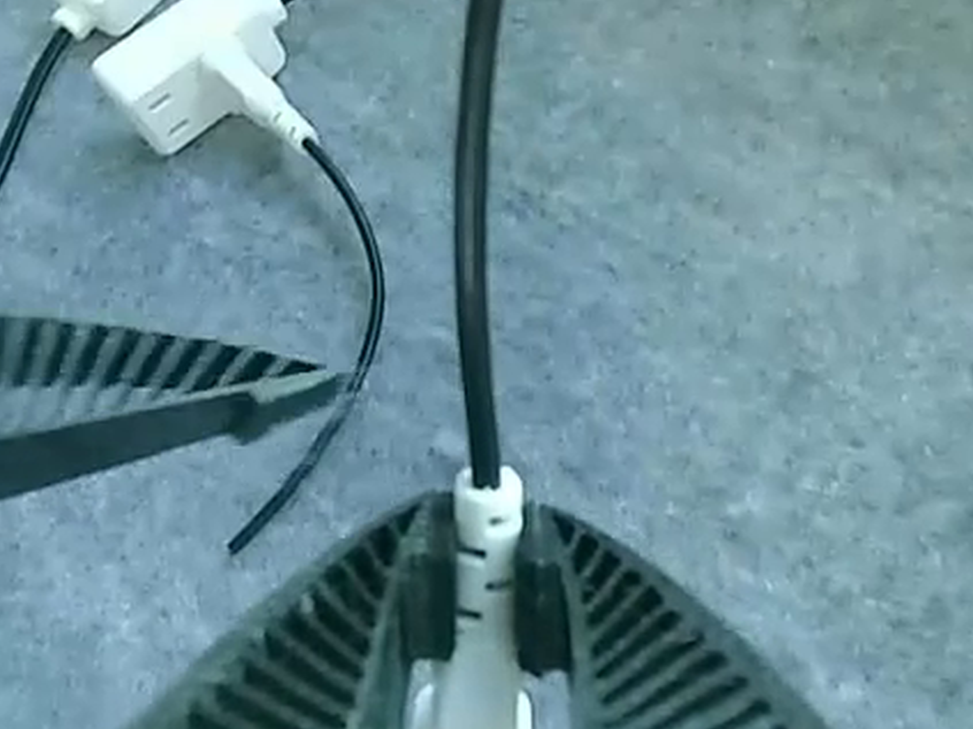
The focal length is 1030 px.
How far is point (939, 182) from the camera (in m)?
0.269
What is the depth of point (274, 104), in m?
0.285
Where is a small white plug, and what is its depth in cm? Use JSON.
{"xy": [157, 77], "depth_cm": 28.2}
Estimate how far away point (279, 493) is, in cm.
25.4
